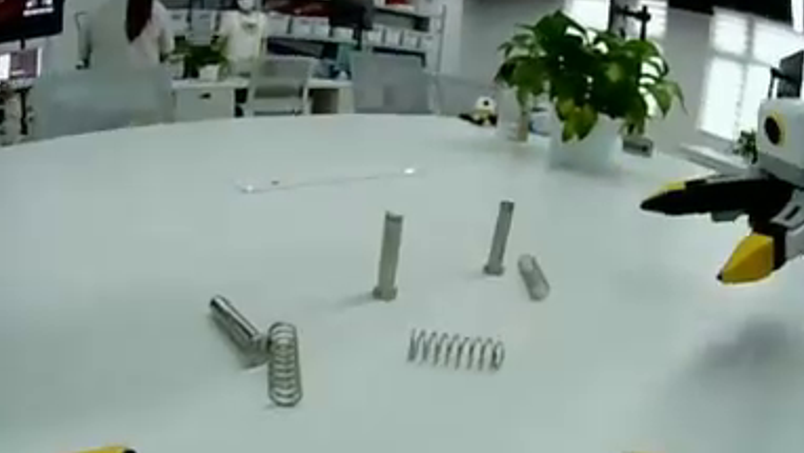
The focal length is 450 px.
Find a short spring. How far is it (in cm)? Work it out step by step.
Pixel: (430, 346)
Edge pixels: (408, 345), (504, 357)
Span in the image = √((504 - 408)² + (357 - 345)²) = 97 px
Physical span ≈ 5.6 cm
Distance = focal length · physical span / span in the image = 450 · 5.6 / 97 = 26.0 cm
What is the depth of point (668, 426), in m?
0.192
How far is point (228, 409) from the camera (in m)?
0.187
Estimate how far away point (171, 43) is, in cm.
212.8
